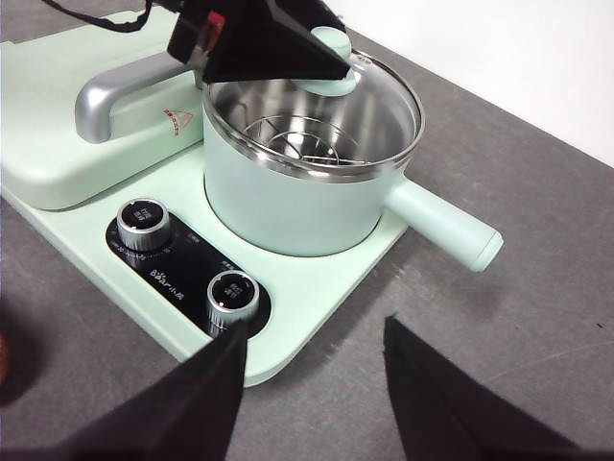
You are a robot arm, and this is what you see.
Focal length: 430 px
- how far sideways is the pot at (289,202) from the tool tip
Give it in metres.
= left by 0.017
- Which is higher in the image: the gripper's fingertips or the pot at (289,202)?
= the pot at (289,202)
